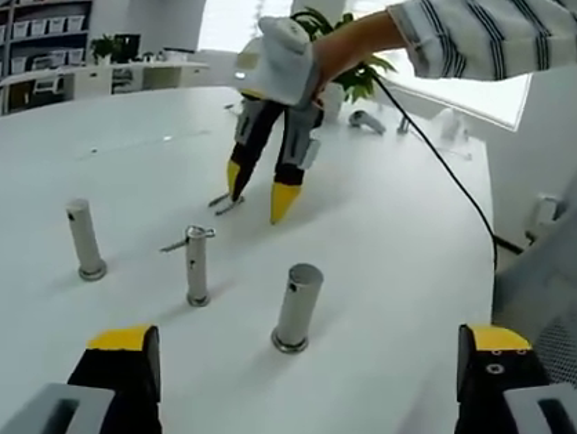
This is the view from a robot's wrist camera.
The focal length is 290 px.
In this image, the depth of the spot at pixel [217, 199] is roughly 13.5 in.
Between the spot at pixel [148, 296] and the spot at pixel [449, 268], the more distant from the lens is the spot at pixel [449, 268].
From the viewpoint of this photo, the spot at pixel [533, 255] is 9.8 in away.
Comparing how far the spot at pixel [217, 10] and the spot at pixel [298, 275] are from the camera, the nearer is the spot at pixel [298, 275].
